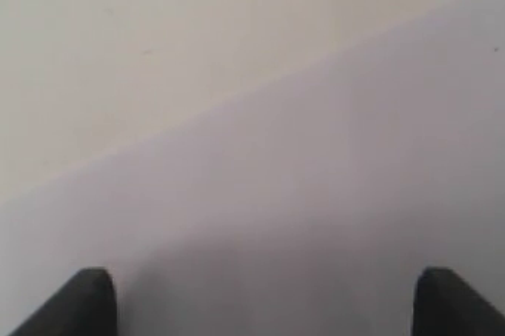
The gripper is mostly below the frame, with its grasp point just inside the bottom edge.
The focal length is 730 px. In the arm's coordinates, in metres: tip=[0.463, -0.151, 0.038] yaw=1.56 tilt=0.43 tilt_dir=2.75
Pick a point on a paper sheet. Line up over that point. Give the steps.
Paper sheet: at (376, 145)
Spot straight below the gripper: (253, 306)
Error right in the image ≈ 0.024 m
Error up in the image ≈ 0.029 m
Image right, in the arm's axes = (cos(yaw), sin(yaw)) = (cos(1.56), sin(1.56)) = (0.011, 1.000)
Image up, in the arm's axes = (-sin(yaw), cos(yaw)) = (-1.000, 0.011)
Move = error right · image right + error up · image up = 0.024 · (0.011, 1.000) + 0.029 · (-1.000, 0.011) = (-0.029, 0.024) m
New position = tip + move = (0.463, -0.151) + (-0.029, 0.024) = (0.434, -0.127) m
Distance to move = √((-0.029)² + 0.024²) = 0.038 m
Lined up already (within 0.02 m)? 0.038 ≥ 0.02, so no
